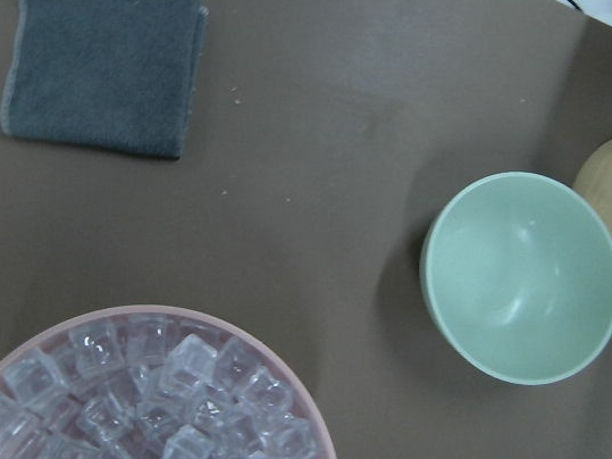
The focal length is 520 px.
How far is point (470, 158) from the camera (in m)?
0.405
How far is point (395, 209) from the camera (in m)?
0.392
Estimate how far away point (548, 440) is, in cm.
38.1
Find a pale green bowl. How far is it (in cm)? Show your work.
Location: (522, 274)
Edge pixels: (455, 347), (592, 209)
Size in pixels = √((592 − 455)² + (347 − 209)²) = 194 px
Actual size ≈ 13.1 cm
Depth = focal length × actual size / size in pixels = 520 × 13.1 / 194 = 35.1 cm
